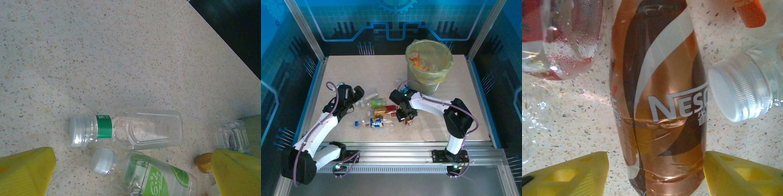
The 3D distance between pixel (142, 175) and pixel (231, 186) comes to 5.5 inches.
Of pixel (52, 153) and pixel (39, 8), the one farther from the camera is pixel (39, 8).
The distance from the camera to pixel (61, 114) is 8.7 inches.
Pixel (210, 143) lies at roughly 14.1 inches from the camera.
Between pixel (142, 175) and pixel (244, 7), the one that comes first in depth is pixel (142, 175).
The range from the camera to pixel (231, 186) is 3.0 inches.
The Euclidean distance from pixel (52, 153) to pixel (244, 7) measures 21.1 inches.
